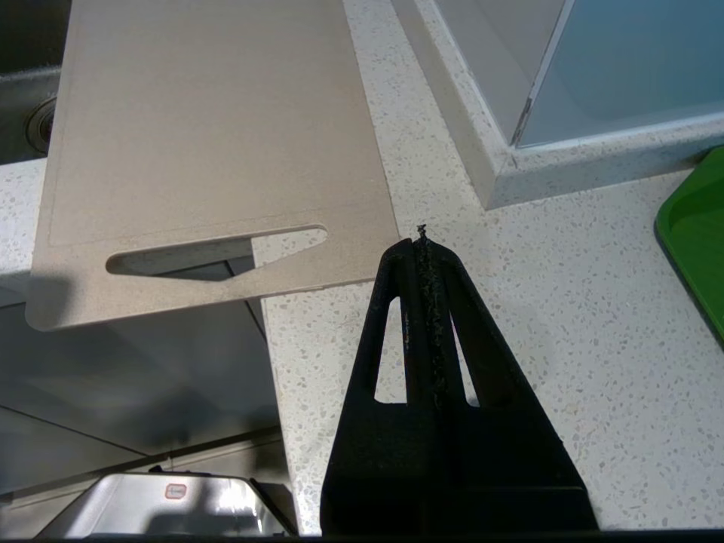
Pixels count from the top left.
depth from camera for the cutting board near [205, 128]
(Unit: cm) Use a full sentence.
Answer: From the lens, the cutting board near [205, 128] is about 39.9cm away.
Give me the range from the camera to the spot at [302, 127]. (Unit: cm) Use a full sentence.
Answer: The picture puts the spot at [302, 127] at a depth of 40.0cm.
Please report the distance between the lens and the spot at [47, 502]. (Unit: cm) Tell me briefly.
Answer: The depth at the spot at [47, 502] is 108.4cm.
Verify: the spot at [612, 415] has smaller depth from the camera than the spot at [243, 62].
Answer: yes
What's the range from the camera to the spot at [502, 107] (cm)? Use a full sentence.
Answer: Relative to the camera, the spot at [502, 107] sits at a depth of 32.9cm.
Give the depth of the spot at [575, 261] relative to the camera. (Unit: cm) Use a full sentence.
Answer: Relative to the camera, the spot at [575, 261] sits at a depth of 34.9cm.
